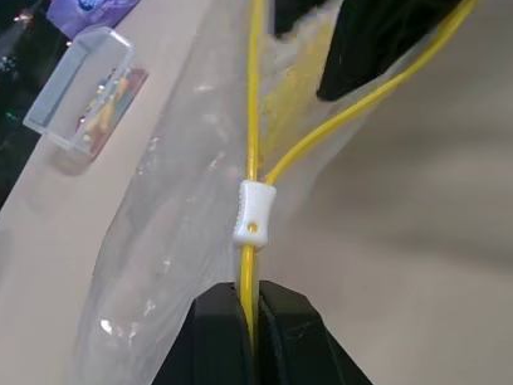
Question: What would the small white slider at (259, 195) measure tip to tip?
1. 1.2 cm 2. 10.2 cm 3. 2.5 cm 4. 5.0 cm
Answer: 1

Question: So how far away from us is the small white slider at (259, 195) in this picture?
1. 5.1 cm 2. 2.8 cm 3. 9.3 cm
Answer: 3

